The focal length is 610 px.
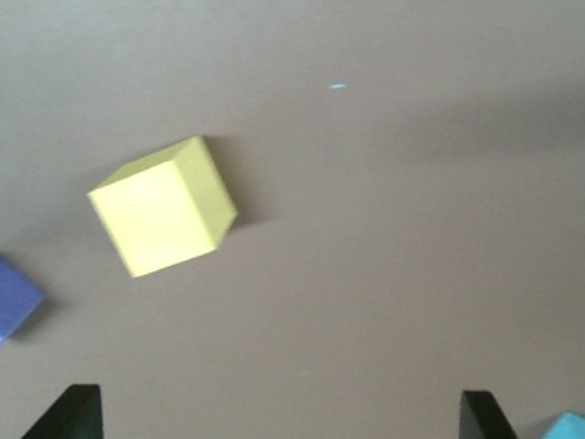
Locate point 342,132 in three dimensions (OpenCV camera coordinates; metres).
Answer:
(0.034, -0.059, 0.408)

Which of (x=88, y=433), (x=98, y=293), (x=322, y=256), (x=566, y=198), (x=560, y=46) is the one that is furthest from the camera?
(x=98, y=293)

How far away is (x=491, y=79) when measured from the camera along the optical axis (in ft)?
1.249

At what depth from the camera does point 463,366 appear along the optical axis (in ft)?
1.525

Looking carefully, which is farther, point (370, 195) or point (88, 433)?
point (370, 195)

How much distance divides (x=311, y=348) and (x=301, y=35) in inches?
9.34

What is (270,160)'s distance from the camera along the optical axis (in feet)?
1.386

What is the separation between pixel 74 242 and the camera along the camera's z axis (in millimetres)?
469

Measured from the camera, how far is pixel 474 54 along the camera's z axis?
0.376 meters

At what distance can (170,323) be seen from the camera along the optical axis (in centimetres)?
48.6

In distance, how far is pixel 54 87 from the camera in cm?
42.4

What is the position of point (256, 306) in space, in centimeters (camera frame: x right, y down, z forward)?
(-2.7, 6.6, 46.9)

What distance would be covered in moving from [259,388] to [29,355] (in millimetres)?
194

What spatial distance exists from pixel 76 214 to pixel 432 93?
273mm

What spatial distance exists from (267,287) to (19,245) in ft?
0.637

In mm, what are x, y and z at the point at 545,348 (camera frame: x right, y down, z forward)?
(189, 97, 450)

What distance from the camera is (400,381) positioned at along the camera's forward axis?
18.82 inches

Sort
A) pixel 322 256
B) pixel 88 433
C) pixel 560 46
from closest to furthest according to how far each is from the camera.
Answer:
pixel 88 433
pixel 560 46
pixel 322 256

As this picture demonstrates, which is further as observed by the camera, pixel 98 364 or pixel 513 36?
pixel 98 364

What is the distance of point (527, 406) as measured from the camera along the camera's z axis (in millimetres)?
471

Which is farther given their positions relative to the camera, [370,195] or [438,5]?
[370,195]

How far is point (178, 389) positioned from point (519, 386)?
0.895 ft

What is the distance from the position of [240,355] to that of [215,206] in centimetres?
13.9
